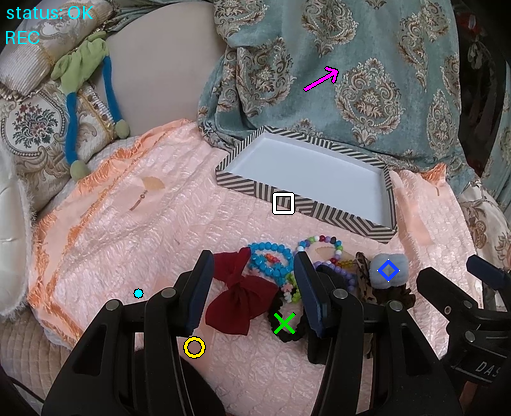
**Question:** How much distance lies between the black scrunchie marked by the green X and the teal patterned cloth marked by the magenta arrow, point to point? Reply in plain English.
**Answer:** The distance is about 56.6 cm.

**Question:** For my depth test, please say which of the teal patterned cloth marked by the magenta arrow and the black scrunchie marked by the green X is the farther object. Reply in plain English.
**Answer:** Probably the teal patterned cloth.

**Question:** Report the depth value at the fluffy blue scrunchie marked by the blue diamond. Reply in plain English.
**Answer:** The camera is 17.2 cm from the fluffy blue scrunchie marked by the blue diamond.

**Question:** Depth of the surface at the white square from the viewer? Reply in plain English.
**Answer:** Depth: 32.2 cm.

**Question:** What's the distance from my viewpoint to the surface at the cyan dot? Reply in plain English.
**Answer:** Roughly 20.2 cm.

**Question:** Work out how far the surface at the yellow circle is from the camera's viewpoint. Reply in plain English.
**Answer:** I'd say 16.9 cm.

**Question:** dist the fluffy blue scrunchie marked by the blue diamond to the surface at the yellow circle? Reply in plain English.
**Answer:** Straight line: 22.8 cm.

